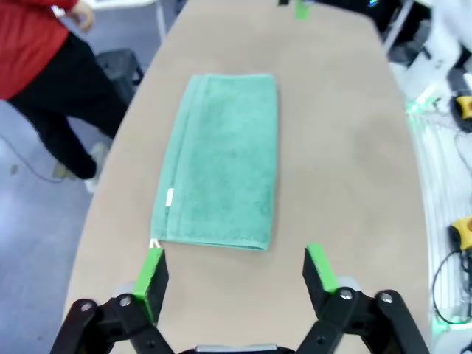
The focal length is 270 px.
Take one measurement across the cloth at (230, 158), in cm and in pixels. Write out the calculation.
True span ≈ 18.8 cm
Endpoints: (166, 153), (276, 163)
Span in the image = √((276 - 166)² + (163 - 153)²) = 110 px
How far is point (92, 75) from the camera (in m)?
0.742
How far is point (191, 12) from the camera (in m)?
0.662
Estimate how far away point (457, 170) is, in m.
0.630
